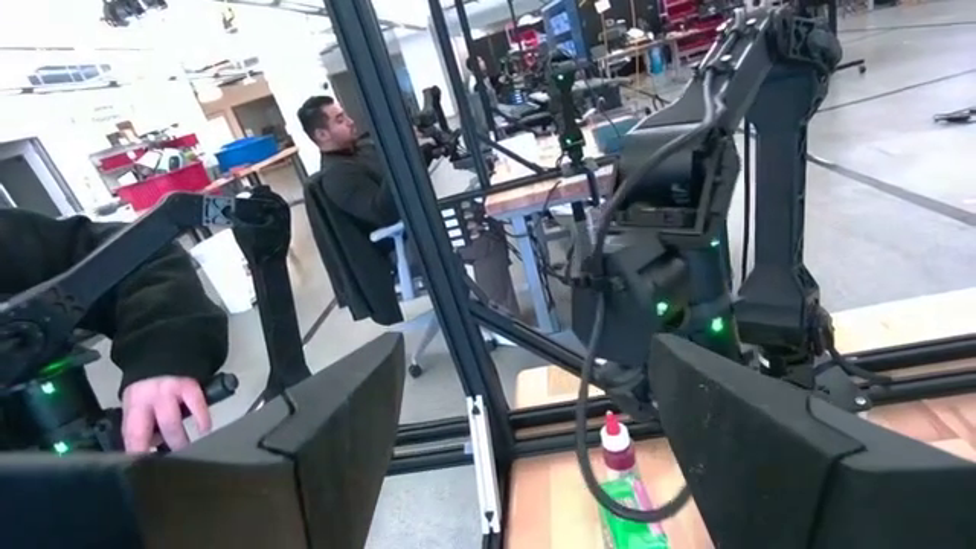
**Give the straight-line distance between the red-capped bottle and the tool tip. Roughly is fine. Tell me briefly.**
About 17 in from the red-capped bottle.

